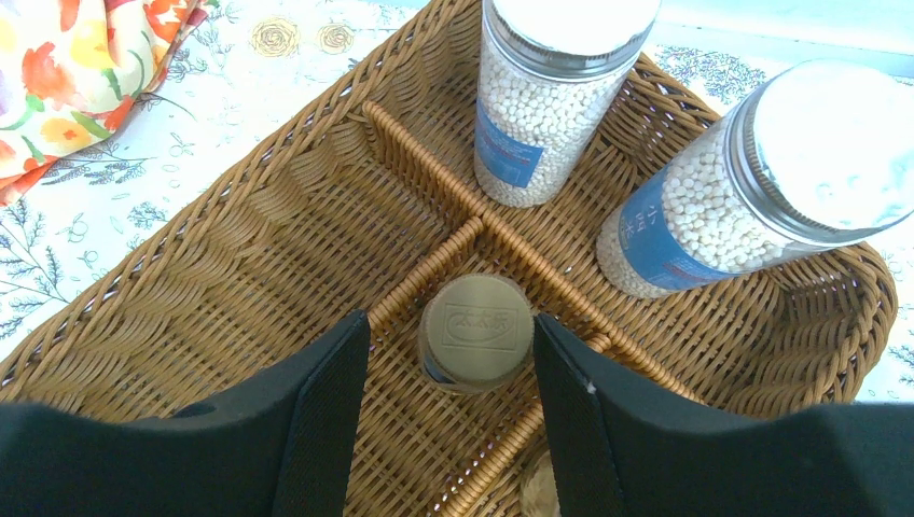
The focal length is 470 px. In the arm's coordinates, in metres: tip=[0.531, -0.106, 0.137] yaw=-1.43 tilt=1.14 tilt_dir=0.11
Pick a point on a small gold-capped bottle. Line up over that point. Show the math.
Small gold-capped bottle: at (475, 333)
Going straight down, the gripper lands at: (452, 321)
Offset right in the picture ≈ 0.006 m
Offset up in the picture ≈ -0.006 m
Picture right, in the arm's axes = (cos(yaw), sin(yaw)) = (cos(-1.43), sin(-1.43)) = (0.140, -0.990)
Picture up, in the arm's axes = (-sin(yaw), cos(yaw)) = (0.990, 0.140)
Move = offset right · picture right + offset up · picture up = 0.006 · (0.140, -0.990) + (-0.006) · (0.990, 0.140) = (-0.005, -0.007) m
Target = tip + move = (0.531, -0.106) + (-0.005, -0.007) = (0.526, -0.113) m
Distance to move = √((-0.005)² + (-0.007)²) = 0.009 m
Lined up before the move (within 0.02 m)? 0.009 < 0.02, so yes
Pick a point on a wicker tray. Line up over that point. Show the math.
Wicker tray: at (248, 247)
Going straight down, the gripper lands at: (452, 321)
Offset right in the picture ≈ -0.112 m
Offset up in the picture ≈ 0.057 m
Picture right, in the arm's axes = (cos(yaw), sin(yaw)) = (cos(-1.43), sin(-1.43)) = (0.140, -0.990)
Picture up, in the arm's axes = (-sin(yaw), cos(yaw)) = (0.990, 0.140)
Move = offset right · picture right + offset up · picture up = -0.112 · (0.140, -0.990) + 0.057 · (0.990, 0.140) = (0.041, 0.119) m
Target = tip + move = (0.531, -0.106) + (0.041, 0.119) = (0.572, 0.013) m
Distance to move = √(0.041² + 0.119²) = 0.126 m
Lined up before the move (within 0.02 m)? 0.126 ≥ 0.02, so no
